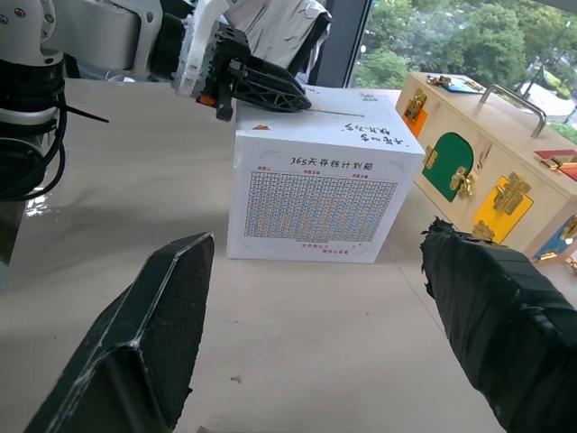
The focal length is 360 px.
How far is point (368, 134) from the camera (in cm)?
31.2
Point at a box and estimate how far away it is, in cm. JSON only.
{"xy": [325, 173], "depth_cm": 30.6}
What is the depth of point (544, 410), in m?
0.061
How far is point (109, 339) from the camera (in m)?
0.058
